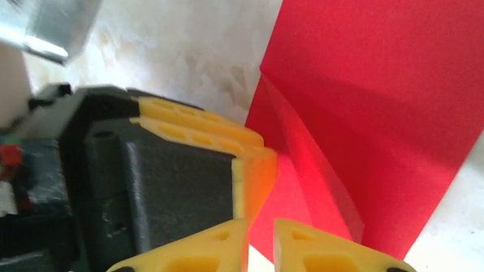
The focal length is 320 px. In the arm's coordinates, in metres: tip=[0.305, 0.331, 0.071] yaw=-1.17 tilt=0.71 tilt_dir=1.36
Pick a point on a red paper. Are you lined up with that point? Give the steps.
Red paper: at (391, 64)
Spot straight below the gripper: (337, 185)
Gap right in the picture ≈ 0.022 m
Gap up in the picture ≈ 0.052 m
Picture right, in the arm's axes = (cos(yaw), sin(yaw)) = (cos(-1.17), sin(-1.17)) = (0.390, -0.921)
Picture up, in the arm's axes = (-sin(yaw), cos(yaw)) = (0.921, 0.390)
Move = gap right * picture right + gap up * picture up = 0.022 * (0.390, -0.921) + 0.052 * (0.921, 0.390) = (0.056, 0.000) m
Goal = tip + move = (0.305, 0.331) + (0.056, 0.000) = (0.361, 0.331) m
Distance to move = sqrt(0.056^2 + 0.000^2) = 0.056 m
Lined up (within 0.02 m)? 0.056 >= 0.02, so no
